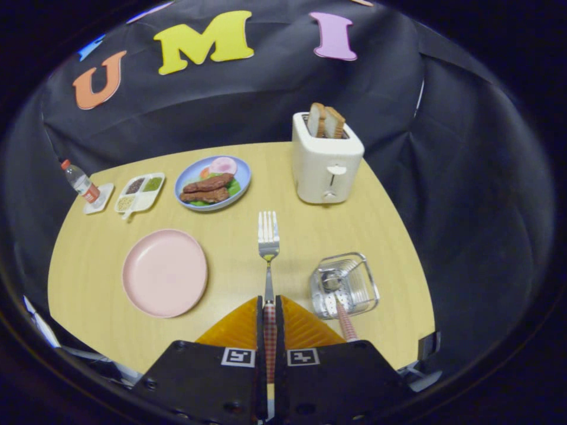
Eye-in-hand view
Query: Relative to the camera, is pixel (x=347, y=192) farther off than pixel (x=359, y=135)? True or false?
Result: false
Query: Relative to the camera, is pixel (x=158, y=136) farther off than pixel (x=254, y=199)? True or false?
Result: true
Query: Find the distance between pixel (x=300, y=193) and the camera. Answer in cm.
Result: 44.2
